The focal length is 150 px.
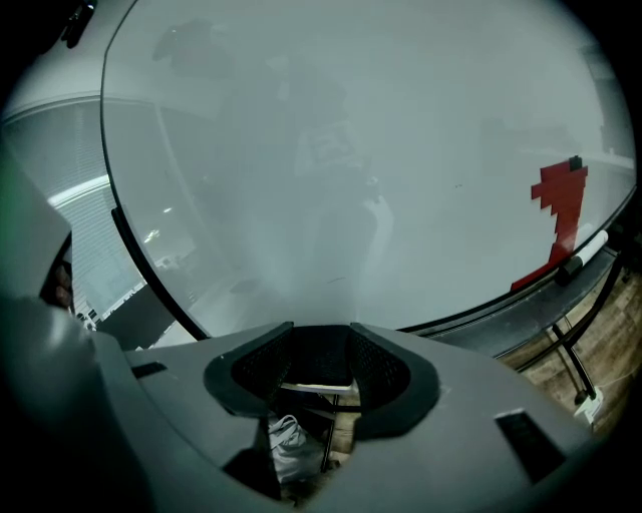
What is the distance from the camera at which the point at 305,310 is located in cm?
12.2

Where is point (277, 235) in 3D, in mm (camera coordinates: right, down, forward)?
(-29, -11, 94)

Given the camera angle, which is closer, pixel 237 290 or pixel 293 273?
pixel 293 273

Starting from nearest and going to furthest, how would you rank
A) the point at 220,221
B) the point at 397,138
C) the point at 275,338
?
the point at 397,138, the point at 275,338, the point at 220,221

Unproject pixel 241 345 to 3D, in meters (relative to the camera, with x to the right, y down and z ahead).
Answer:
(-0.038, 0.044, 0.060)

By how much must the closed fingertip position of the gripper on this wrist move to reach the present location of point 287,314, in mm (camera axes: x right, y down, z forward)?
(-25, 2, 23)

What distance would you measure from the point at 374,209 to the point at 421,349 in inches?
2.80

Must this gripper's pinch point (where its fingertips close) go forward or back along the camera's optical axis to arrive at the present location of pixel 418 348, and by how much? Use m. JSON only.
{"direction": "back", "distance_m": 0.051}

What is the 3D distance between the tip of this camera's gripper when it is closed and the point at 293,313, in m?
0.028

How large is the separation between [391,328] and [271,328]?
9.5 centimetres

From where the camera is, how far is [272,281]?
0.113 m

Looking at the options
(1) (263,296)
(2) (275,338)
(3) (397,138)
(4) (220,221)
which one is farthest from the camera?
(1) (263,296)

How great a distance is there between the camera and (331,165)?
69mm

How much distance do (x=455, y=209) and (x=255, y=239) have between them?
0.123 metres

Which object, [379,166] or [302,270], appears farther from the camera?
[302,270]

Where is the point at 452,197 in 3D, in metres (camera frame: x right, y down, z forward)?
(0.067, -0.028, 0.062)

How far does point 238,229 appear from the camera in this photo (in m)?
0.097

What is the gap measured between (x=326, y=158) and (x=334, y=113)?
0.073ft

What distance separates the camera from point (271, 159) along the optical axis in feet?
0.235

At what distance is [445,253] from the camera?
0.076m

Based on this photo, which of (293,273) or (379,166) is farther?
(293,273)

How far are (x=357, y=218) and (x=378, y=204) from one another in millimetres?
13

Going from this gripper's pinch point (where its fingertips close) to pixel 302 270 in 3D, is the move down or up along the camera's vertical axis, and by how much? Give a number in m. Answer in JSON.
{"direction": "up", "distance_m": 0.041}

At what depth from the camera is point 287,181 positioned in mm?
76

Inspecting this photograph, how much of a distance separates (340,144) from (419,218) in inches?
2.16

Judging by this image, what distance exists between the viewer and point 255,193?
83 millimetres

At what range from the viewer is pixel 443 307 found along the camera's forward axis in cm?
9.4
